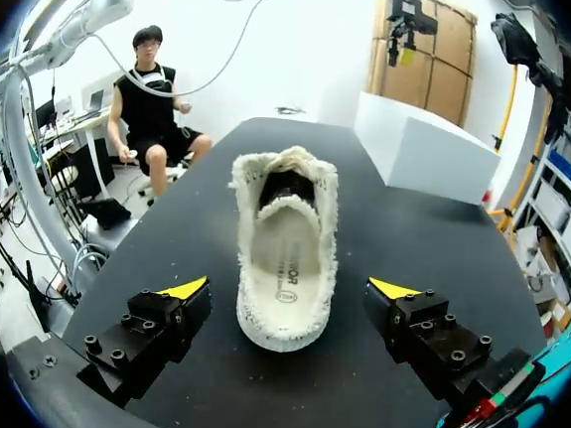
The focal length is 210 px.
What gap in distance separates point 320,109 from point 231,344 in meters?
1.520

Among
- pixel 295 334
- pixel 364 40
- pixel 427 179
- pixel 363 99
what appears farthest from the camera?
pixel 364 40

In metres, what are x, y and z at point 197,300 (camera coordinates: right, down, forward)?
(-0.043, 0.042, 0.089)

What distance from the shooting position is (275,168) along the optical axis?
0.223 metres

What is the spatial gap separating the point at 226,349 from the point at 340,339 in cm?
9.5

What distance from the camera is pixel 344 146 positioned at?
1.664 ft

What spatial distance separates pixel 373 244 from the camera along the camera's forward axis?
0.810 ft

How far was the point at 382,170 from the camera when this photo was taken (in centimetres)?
38.8

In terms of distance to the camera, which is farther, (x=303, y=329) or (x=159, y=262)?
(x=159, y=262)

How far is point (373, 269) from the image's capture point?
0.710ft

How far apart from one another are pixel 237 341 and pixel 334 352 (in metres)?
0.080

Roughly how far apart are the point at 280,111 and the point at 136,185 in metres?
1.421

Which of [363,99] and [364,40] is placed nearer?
[363,99]

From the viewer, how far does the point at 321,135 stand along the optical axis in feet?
1.849

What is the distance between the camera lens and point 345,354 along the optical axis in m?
0.143

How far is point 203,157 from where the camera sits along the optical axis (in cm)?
40.5

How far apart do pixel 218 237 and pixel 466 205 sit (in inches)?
19.80

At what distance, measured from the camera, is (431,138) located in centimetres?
29.0

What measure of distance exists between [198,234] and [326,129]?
0.533 metres

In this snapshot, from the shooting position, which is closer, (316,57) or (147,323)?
(147,323)

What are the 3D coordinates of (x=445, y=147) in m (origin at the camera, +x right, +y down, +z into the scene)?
(0.297, -0.122, 0.293)

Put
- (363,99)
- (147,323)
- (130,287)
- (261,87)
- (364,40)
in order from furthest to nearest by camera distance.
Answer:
(261,87) → (364,40) → (363,99) → (130,287) → (147,323)

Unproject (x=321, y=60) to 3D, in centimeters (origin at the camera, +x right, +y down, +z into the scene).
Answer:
(23.7, -105.0, 114.1)
